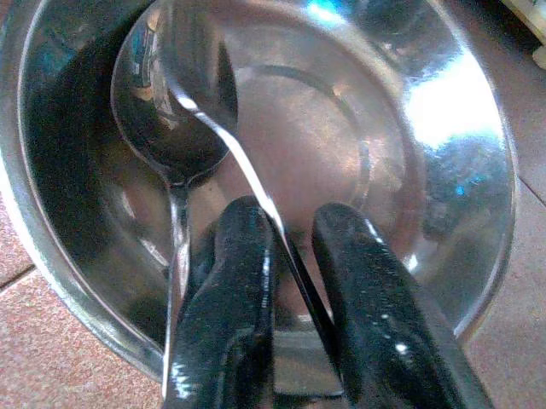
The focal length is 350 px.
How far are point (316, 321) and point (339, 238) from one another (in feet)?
0.063

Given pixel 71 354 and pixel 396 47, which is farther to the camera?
pixel 396 47

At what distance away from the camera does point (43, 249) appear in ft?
0.246

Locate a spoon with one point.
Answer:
(184, 102)

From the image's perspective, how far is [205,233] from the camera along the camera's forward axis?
0.093 meters

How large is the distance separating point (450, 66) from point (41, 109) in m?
0.157

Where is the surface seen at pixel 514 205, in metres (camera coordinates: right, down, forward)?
(0.096, 0.001, 0.138)

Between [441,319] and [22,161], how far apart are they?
3.56 inches

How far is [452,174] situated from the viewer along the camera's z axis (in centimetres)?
15.1

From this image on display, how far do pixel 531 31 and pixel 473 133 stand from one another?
7.36 inches

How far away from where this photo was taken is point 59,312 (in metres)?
0.094

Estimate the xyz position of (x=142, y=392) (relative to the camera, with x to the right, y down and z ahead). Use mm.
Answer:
(-38, 54, 97)

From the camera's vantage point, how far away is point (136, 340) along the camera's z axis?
80mm

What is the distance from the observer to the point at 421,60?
15.6 cm

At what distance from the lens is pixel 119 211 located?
0.340 ft

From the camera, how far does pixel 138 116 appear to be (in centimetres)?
10.3

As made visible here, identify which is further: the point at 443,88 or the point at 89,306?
the point at 443,88

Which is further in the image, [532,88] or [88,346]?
[532,88]
